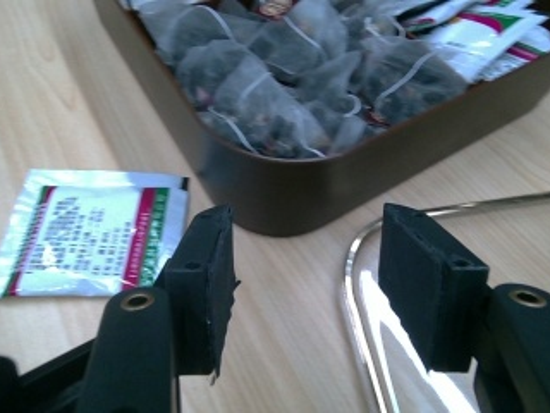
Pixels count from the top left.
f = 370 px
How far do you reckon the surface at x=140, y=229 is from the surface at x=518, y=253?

19.3 cm

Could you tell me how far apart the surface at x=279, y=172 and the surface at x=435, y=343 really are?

8.1 cm

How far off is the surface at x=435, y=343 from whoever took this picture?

7.6 cm

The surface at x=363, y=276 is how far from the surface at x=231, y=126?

9.5 cm

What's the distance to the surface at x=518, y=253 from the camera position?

19.3 cm

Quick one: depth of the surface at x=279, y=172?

13.9 cm

